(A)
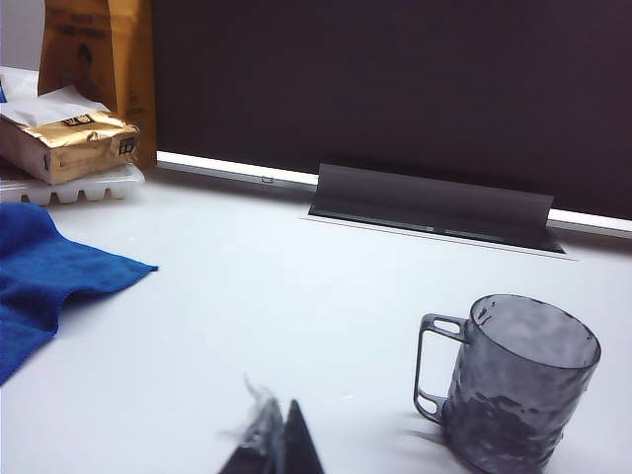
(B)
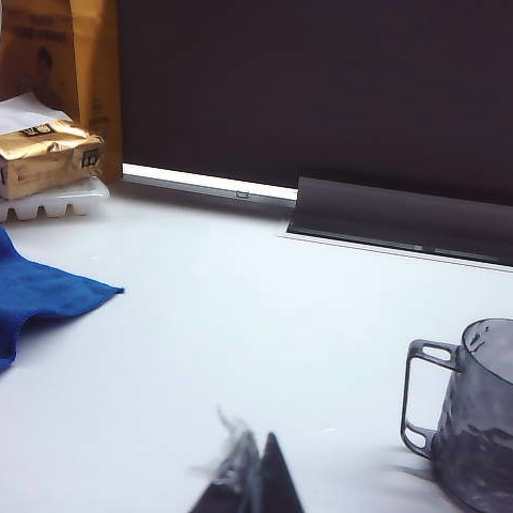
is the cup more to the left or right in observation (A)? Right
